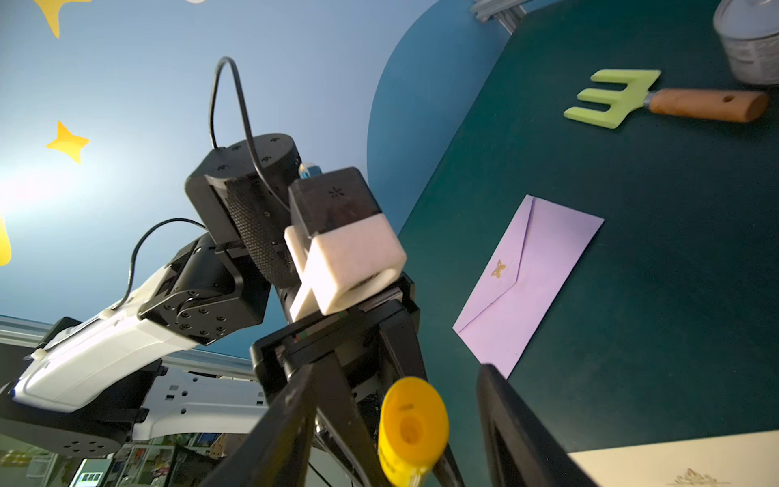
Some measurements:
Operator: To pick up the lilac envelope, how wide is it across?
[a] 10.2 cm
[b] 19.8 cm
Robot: [a] 10.2 cm
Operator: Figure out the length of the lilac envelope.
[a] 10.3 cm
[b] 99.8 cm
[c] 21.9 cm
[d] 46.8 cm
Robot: [c] 21.9 cm
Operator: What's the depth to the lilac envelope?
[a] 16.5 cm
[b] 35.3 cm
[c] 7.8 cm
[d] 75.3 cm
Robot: [b] 35.3 cm
